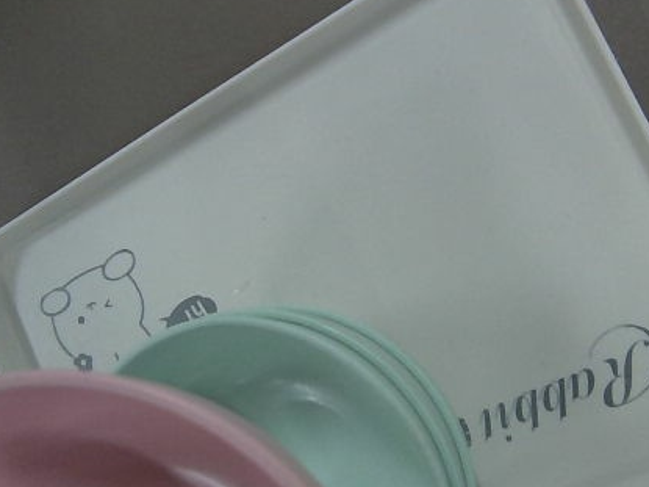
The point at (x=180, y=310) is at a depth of 32.2 cm.
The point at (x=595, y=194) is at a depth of 26.5 cm.
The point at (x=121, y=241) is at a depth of 33.3 cm.
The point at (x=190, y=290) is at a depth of 32.1 cm.
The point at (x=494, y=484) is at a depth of 27.5 cm.
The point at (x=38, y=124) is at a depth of 35.0 cm.
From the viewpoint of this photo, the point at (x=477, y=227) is 27.9 cm away.
